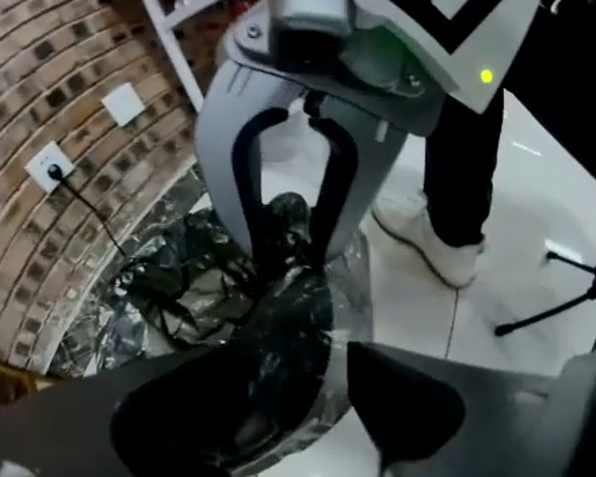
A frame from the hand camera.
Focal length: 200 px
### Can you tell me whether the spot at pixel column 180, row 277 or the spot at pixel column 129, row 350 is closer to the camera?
The nearer one is the spot at pixel column 129, row 350.

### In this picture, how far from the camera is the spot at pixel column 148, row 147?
0.476 meters from the camera.

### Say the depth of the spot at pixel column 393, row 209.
About 0.410 meters from the camera.

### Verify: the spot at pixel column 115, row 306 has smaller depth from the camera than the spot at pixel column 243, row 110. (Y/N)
N

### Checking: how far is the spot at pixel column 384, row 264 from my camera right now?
Its depth is about 0.412 meters.

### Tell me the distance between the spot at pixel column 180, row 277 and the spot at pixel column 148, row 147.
Roughly 0.496 meters in a straight line.

